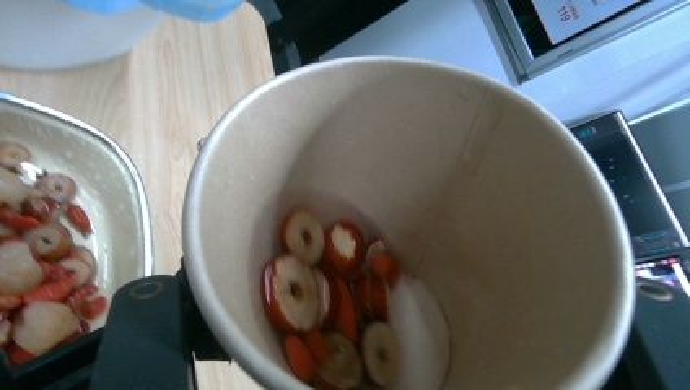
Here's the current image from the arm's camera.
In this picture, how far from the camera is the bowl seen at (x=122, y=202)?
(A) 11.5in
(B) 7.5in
(B)

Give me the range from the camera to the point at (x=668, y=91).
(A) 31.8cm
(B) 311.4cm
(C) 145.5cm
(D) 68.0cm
(C)

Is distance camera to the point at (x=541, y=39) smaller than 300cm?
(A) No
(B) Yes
(B)

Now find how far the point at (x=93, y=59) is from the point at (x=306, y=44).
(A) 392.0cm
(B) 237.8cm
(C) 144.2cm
(C)

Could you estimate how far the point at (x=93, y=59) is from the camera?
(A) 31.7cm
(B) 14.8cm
(A)

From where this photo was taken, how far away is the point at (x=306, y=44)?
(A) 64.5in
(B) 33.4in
(A)

